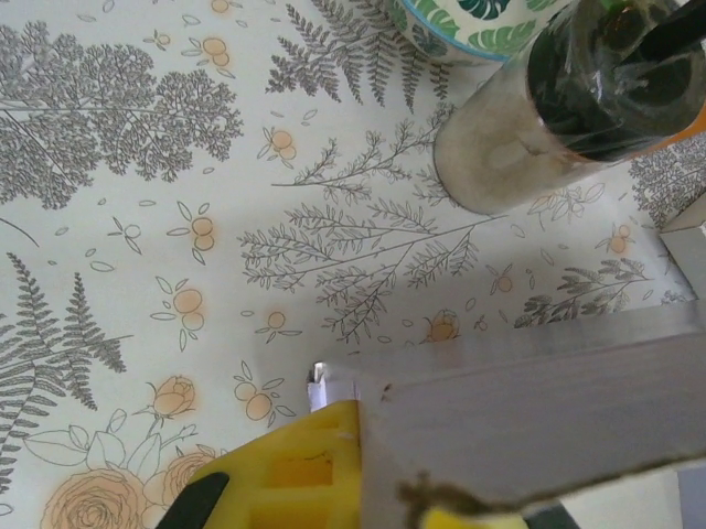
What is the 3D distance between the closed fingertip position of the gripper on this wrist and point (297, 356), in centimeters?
12.6

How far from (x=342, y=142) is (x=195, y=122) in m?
0.076

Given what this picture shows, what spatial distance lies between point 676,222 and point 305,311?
24.9cm

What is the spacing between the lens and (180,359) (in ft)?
0.660

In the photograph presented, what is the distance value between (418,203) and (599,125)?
10.7 centimetres

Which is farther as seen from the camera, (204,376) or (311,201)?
(311,201)

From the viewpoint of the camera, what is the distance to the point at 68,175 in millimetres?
199

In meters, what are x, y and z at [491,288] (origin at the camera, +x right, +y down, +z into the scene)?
(0.078, 0.013, 0.248)

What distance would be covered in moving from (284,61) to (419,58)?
0.267 ft

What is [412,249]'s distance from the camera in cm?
23.8

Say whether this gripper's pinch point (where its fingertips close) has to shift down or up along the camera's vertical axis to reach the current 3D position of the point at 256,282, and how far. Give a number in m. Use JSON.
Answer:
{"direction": "up", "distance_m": 0.026}

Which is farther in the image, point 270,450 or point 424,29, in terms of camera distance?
point 424,29

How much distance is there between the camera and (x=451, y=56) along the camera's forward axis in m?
0.218

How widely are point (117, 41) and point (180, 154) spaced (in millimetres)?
65

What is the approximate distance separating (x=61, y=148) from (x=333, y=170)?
130 millimetres

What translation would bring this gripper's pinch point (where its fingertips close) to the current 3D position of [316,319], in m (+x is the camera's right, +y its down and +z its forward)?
(-0.023, -0.007, 0.126)

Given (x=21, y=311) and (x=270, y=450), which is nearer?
(x=270, y=450)

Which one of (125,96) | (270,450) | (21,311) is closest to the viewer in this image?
(270,450)

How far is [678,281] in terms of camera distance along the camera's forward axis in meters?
0.285

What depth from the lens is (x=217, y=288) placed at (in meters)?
0.210

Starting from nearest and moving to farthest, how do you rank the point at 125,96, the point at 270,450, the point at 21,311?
1. the point at 270,450
2. the point at 21,311
3. the point at 125,96

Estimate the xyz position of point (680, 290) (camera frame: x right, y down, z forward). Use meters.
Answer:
(0.216, 0.017, 0.284)

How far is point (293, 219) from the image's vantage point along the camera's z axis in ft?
0.734

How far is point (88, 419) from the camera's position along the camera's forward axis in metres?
0.188

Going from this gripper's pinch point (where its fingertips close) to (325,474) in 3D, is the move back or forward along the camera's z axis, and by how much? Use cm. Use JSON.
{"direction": "back", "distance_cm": 2.3}

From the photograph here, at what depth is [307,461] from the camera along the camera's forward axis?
0.235 ft

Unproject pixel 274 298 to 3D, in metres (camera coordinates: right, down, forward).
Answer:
(-0.041, 0.017, 0.216)
